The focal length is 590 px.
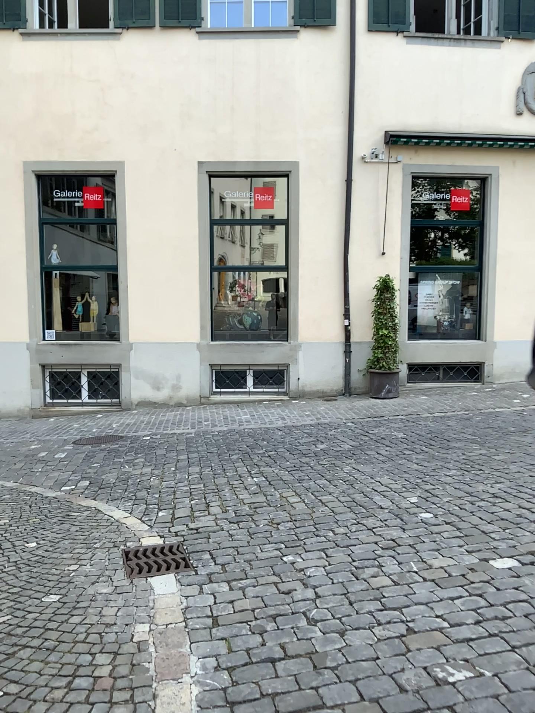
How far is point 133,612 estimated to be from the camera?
9.82ft

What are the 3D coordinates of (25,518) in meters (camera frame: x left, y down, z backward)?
(1.86, 1.25, -4.54)

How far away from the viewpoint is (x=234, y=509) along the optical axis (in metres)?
4.62

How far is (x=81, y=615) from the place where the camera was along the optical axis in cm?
297

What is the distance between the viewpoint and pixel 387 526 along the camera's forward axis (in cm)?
401

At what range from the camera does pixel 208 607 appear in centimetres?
301

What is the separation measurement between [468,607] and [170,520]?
2.32 meters

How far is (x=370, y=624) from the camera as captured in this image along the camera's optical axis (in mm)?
2738

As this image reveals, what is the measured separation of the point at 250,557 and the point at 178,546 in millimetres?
534

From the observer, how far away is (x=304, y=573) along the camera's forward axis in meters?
3.35

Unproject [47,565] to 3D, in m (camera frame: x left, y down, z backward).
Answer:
(1.35, 1.29, -3.62)

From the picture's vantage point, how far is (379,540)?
12.4 ft

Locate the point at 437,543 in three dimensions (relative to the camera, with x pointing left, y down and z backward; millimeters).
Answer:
(-1038, 1161, -3646)

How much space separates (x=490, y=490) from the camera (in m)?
4.59
